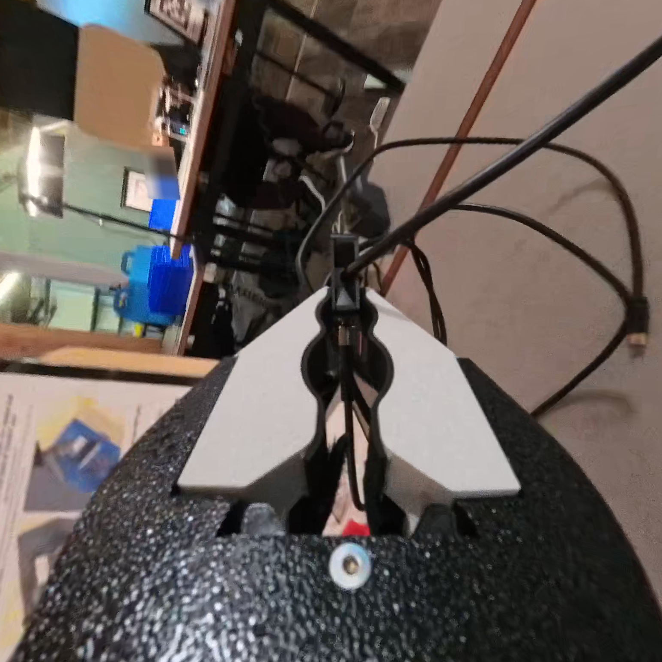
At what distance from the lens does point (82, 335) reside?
2597 mm

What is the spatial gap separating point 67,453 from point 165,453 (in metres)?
0.41

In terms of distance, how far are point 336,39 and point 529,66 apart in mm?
1673

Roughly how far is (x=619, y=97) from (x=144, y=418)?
0.53 m

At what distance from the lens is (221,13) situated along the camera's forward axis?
1.18 meters

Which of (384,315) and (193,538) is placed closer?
(193,538)

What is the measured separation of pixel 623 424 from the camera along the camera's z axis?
8.81 inches

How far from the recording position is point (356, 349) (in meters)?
0.13

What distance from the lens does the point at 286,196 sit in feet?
7.25

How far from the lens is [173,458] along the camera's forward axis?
70mm

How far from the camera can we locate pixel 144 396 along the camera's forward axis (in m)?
0.40

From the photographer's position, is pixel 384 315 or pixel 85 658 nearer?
pixel 85 658

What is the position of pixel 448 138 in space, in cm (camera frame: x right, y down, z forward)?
(14.1, -22.8, 40.0)

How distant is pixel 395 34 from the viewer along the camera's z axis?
1835 mm

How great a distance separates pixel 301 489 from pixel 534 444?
0.162ft

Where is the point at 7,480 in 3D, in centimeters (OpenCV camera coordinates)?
(-32.3, 15.0, 36.6)

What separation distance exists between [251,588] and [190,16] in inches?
105.20

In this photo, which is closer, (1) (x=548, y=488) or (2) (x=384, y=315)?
(1) (x=548, y=488)

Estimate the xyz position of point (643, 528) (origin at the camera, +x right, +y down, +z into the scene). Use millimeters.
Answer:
(196, 123, 208)

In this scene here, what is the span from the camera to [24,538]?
0.37m

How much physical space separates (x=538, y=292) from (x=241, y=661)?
0.32 m
